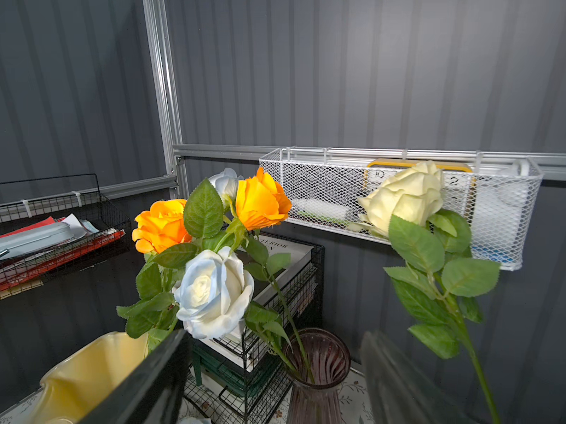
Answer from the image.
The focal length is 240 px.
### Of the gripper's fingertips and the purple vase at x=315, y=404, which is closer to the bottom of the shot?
the purple vase at x=315, y=404

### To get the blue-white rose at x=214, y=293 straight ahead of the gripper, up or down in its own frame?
down

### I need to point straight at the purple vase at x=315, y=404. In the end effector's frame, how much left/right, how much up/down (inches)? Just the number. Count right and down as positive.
(+1.9, +10.7)

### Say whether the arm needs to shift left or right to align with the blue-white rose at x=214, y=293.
left

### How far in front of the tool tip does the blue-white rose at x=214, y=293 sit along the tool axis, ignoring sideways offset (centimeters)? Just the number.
9.9

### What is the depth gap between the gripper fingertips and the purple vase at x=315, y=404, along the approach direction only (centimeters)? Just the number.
11.1

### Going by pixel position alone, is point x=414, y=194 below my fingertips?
no

